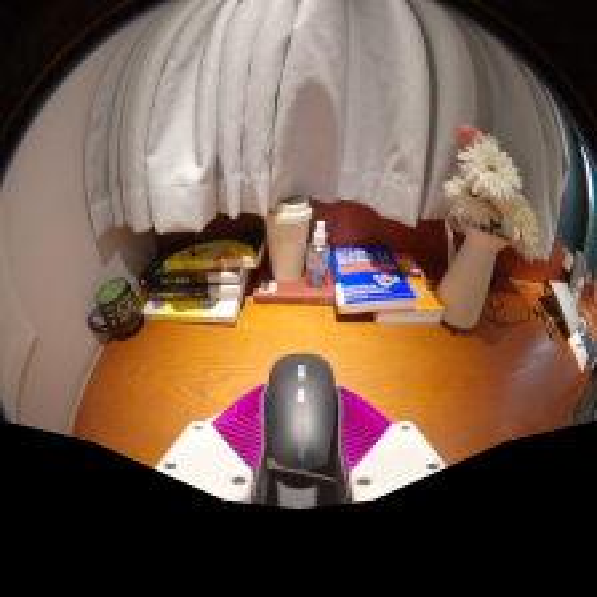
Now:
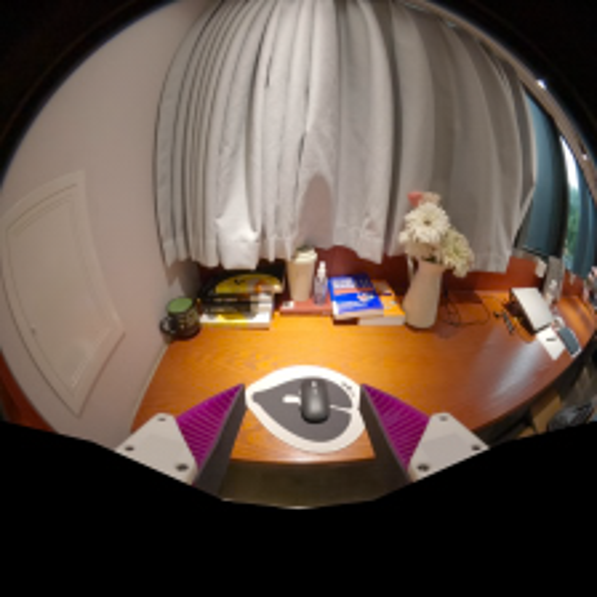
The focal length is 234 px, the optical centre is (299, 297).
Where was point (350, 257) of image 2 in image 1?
[364, 218]
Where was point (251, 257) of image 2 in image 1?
[194, 208]
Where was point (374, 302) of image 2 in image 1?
[400, 287]
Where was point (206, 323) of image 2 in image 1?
[150, 315]
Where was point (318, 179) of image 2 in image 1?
[315, 89]
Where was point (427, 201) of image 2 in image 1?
[485, 141]
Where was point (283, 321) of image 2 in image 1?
[259, 313]
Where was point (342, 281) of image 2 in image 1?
[351, 253]
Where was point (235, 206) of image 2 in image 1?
[176, 133]
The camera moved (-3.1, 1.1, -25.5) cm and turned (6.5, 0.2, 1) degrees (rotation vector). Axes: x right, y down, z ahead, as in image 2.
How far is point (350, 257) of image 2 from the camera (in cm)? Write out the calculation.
Match in image 1: (364, 218)
Lens distortion: too large to triangulate
Estimated depth ~ 79.8 cm
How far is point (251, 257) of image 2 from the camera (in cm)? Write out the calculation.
Match in image 1: (194, 208)
Lens distortion: too large to triangulate
Estimated depth ~ 54.5 cm
